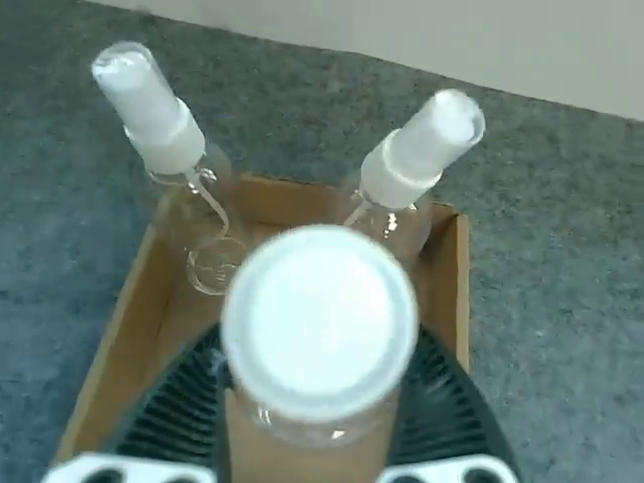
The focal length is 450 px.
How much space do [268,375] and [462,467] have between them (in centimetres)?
3.8

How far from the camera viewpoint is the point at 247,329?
89 mm

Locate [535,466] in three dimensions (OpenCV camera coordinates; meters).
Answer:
(0.095, 0.106, 0.215)

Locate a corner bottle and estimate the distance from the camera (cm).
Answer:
[186, 192], 17.5 cm

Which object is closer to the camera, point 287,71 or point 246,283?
point 246,283

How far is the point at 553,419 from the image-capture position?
0.226 m

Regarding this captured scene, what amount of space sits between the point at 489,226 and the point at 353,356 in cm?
21.1

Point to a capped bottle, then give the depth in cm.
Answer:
[319, 322], 8.9 cm

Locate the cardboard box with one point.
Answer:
(121, 332)

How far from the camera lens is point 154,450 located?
79 millimetres

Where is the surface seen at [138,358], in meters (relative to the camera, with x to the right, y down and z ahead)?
(-0.092, 0.055, 0.215)

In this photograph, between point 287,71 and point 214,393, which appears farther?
point 287,71

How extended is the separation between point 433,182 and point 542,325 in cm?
14.8

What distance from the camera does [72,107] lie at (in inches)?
12.10

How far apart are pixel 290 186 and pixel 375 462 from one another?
5.54 inches

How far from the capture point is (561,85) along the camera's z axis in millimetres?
318

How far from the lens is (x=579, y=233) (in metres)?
0.278

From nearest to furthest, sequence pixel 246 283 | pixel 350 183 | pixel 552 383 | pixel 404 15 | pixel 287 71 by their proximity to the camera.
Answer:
pixel 246 283, pixel 350 183, pixel 552 383, pixel 404 15, pixel 287 71

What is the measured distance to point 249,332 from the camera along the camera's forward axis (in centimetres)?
8.9

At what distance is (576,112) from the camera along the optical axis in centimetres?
32.6
